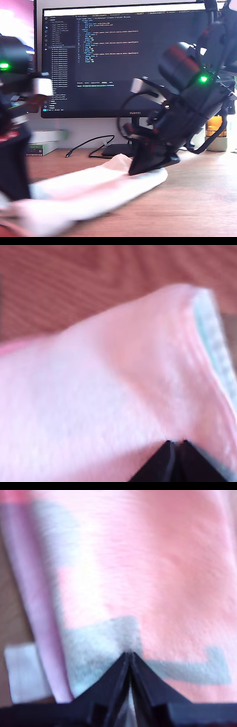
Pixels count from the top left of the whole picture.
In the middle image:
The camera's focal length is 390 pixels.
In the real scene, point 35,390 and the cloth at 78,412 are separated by 0.021 m, point to point.
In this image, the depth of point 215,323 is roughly 0.148 m.
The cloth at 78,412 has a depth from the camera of 0.150 m.
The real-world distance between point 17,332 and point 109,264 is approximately 0.051 m.
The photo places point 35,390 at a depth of 0.159 m.
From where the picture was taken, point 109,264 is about 0.181 m away.
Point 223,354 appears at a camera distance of 0.142 m.
